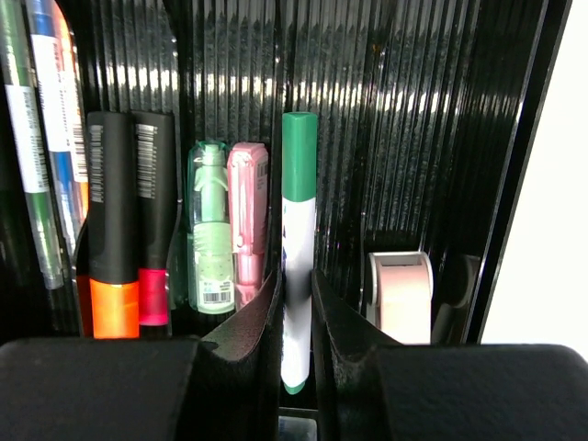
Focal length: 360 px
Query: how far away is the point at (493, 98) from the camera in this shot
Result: 13.4 centimetres
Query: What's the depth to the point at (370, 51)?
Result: 15.3 centimetres
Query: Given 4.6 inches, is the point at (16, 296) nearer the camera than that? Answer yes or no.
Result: no
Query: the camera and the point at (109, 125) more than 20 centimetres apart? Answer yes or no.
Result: no
